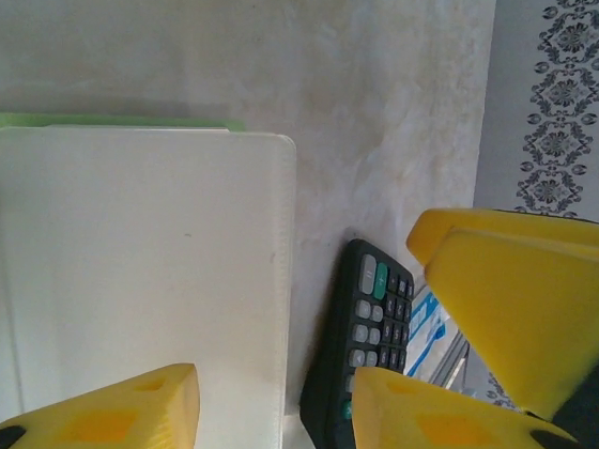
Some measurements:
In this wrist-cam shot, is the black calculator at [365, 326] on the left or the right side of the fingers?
right

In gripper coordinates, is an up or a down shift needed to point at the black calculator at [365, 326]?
down

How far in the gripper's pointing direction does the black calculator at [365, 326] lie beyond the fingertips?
approximately 5.1 inches

